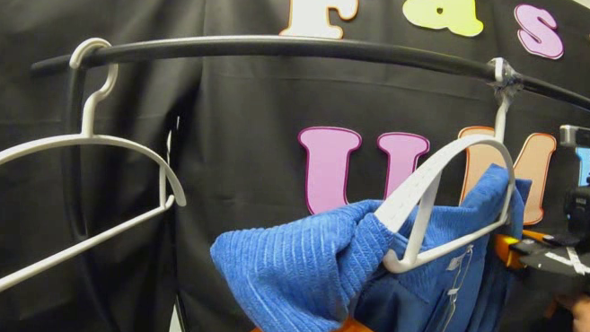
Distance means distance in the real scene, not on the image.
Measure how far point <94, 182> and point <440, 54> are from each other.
627 millimetres.
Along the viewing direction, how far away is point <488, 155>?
584 millimetres.
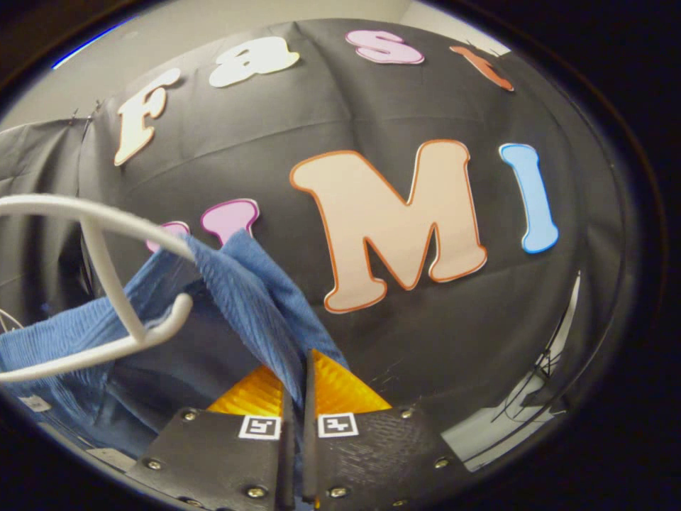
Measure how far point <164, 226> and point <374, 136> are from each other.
474 millimetres.
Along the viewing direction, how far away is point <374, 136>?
365 millimetres.
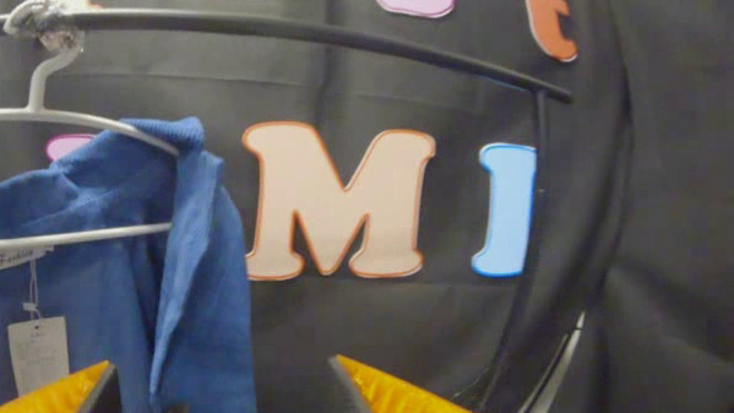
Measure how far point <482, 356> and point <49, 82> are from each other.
1116 millimetres.
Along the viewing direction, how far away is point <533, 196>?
400 millimetres.
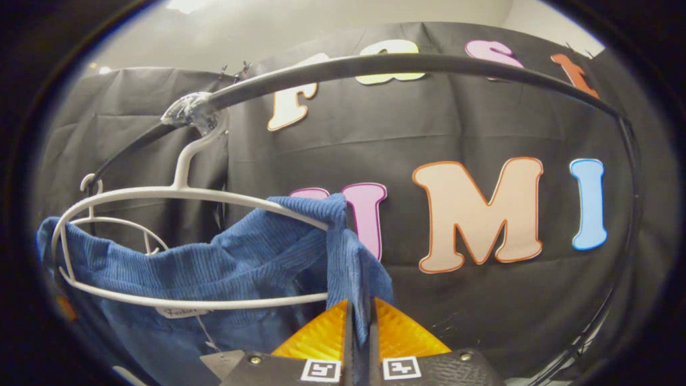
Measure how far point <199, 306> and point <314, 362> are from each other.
125 millimetres.
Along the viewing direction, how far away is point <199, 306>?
122 millimetres.
